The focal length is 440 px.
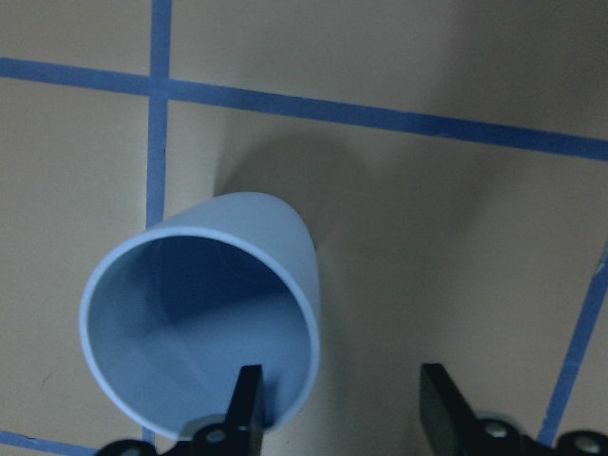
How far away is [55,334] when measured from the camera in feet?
0.922

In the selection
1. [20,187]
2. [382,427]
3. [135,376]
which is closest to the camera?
[135,376]

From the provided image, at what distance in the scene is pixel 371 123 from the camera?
0.747 feet

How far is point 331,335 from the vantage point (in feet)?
0.882

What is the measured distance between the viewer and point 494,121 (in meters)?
0.224

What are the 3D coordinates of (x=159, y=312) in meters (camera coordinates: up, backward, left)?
(-0.037, -0.195, 0.067)

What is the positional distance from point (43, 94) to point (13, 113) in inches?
0.83

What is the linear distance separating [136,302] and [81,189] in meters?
0.106

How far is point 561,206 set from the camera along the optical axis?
235 millimetres

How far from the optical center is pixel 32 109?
238 mm

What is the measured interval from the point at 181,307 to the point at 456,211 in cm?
14.9

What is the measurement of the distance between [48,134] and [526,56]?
0.251 meters

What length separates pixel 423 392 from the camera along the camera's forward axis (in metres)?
0.146

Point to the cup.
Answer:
(190, 322)

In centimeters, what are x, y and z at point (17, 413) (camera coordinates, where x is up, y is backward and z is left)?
(-12.9, -30.3, 20.2)

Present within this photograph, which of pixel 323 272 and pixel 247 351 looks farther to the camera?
pixel 323 272

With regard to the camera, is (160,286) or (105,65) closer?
(160,286)

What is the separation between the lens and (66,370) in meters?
0.289
